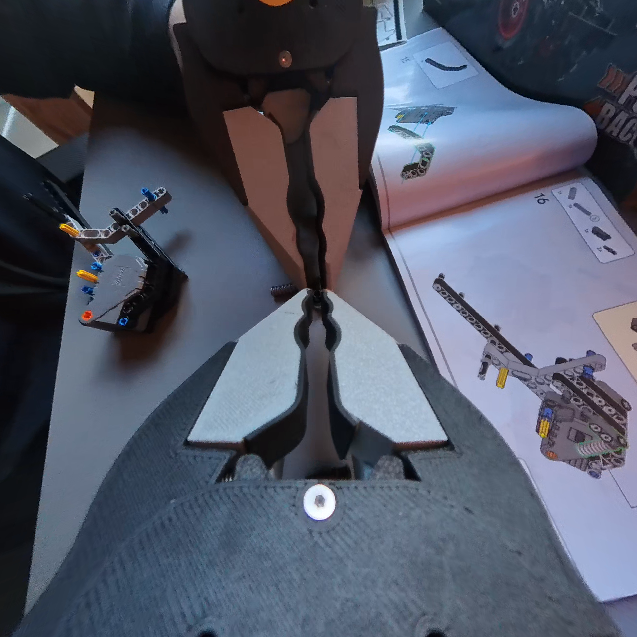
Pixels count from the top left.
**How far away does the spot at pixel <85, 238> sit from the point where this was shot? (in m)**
0.189 metres.

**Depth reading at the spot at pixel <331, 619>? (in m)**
0.038 metres.

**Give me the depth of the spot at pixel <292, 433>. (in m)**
0.072 metres.

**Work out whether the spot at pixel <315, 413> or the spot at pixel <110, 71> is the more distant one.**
The spot at pixel <110, 71>.

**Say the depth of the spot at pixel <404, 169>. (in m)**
0.160 metres.

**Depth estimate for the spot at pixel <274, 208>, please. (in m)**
0.141 metres.

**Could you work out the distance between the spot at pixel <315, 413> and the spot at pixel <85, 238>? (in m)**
0.200 metres.

